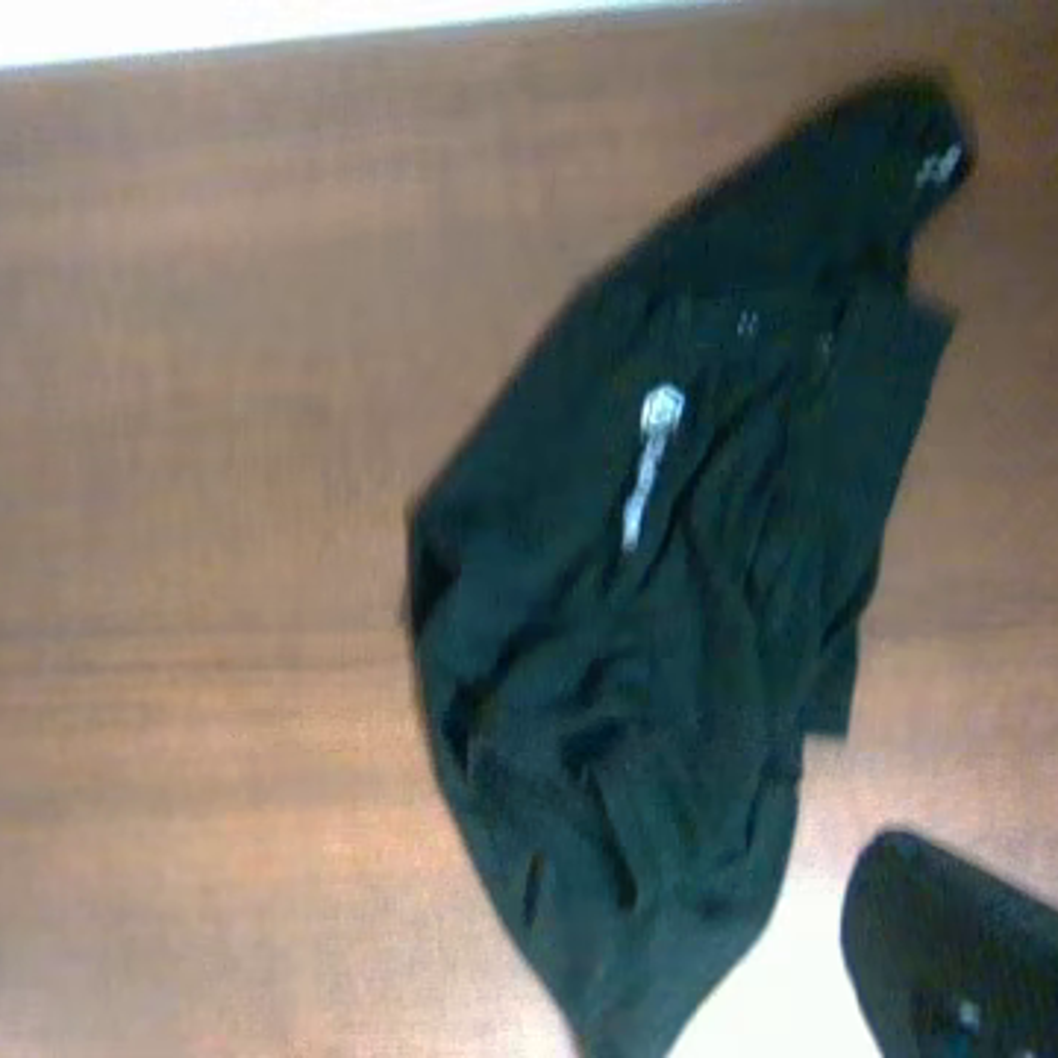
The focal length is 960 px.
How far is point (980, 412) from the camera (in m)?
0.535
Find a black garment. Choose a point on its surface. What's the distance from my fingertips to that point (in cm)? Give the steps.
Where the fingertips would meet: at (404, 876), depth ≈ 9.5 cm
Black garment: at (645, 533), depth ≈ 50.1 cm
Forward = object depth - fingertip depth = 50.1 - 9.5 = 40.6 cm
Right of the fingertips ≈ 12.6 cm
Down from the fingertips ≈ -3.1 cm
Total distance = √(forward² + right² + down²) = √(40.6² + 12.6² + (-3.1)²) = 42.6 cm
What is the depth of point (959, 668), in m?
0.499
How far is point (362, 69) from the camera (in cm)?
60.6
